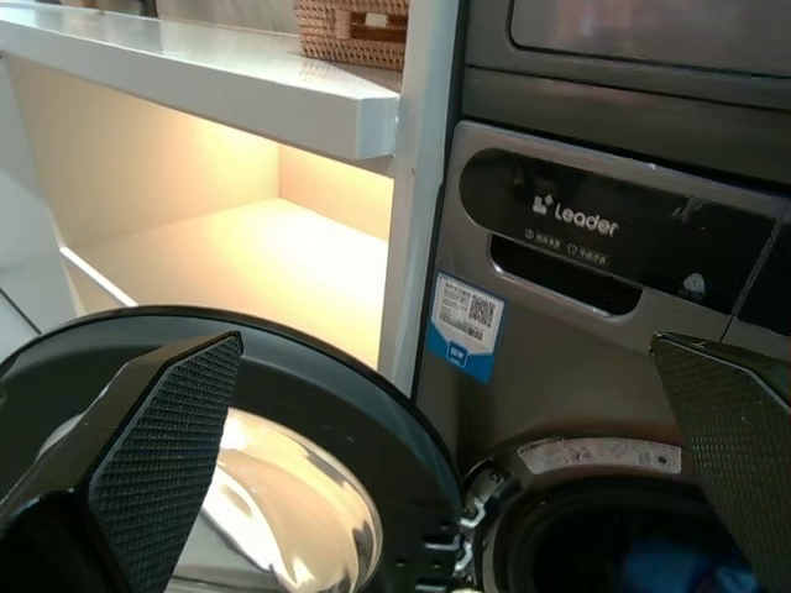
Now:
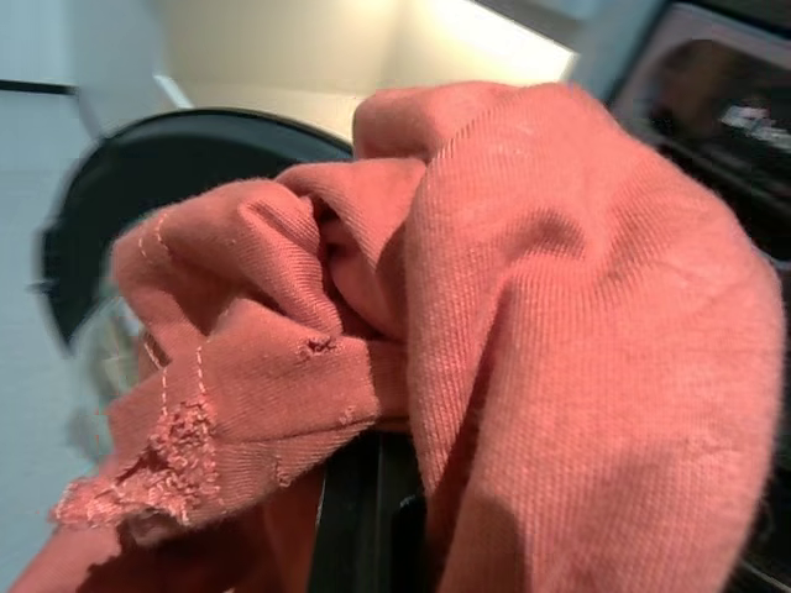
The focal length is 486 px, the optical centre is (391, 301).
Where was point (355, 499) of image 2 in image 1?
out of view
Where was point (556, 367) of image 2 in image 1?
out of view
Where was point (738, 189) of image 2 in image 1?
[563, 258]
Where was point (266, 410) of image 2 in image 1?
out of view
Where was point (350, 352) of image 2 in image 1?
out of view
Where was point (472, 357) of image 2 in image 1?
out of view
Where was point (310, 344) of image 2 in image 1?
out of view
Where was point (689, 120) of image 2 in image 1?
[503, 209]
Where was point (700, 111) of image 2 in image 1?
[508, 201]
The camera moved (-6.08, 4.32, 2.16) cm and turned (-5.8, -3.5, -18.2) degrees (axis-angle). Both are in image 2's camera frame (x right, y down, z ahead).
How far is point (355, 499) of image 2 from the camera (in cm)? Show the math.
Same point in image 1: out of view, so can't triangulate
Depth by eye ≈ 7.2 cm
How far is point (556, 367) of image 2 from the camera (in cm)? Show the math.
Same point in image 1: out of view, so can't triangulate
Depth by eye ≈ 6.3 cm
